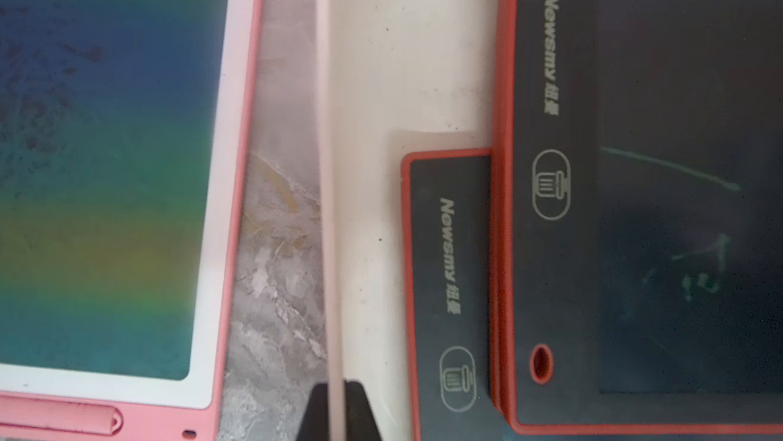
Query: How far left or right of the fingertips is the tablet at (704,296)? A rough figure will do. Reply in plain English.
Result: To line the gripper up with the tablet at (704,296), it needs to move 5 inches right.
